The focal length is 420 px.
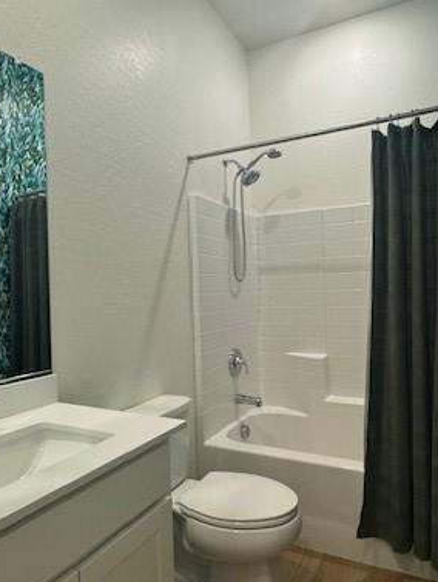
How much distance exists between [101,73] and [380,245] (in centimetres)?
134

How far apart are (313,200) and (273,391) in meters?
1.26

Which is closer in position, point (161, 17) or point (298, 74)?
point (161, 17)

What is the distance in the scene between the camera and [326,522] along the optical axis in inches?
74.1

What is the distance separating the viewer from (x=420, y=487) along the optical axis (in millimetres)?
1671

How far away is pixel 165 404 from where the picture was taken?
69.1 inches

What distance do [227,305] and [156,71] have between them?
1242 millimetres

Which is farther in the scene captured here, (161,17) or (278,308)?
(278,308)

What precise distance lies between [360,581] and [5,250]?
185cm

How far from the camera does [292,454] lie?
1977mm

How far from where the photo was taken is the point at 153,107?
6.26 ft

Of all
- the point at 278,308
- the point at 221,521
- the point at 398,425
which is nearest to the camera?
the point at 221,521

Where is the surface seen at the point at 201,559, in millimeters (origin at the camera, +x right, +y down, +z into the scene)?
(-63, 1068, 1664)

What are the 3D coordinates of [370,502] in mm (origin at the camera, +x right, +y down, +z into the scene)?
(671, 929, 1777)

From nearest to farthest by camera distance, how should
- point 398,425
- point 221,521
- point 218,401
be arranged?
1. point 221,521
2. point 398,425
3. point 218,401

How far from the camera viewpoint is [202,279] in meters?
2.23

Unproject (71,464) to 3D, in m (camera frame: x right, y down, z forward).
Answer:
(-0.30, 0.36, 0.90)

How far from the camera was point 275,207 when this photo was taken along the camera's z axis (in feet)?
9.10

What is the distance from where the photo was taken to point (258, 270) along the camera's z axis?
279cm

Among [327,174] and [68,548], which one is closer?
[68,548]

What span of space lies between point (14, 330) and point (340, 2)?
242 cm

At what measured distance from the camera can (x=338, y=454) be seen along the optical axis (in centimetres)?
239

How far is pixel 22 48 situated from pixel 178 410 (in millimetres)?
1366
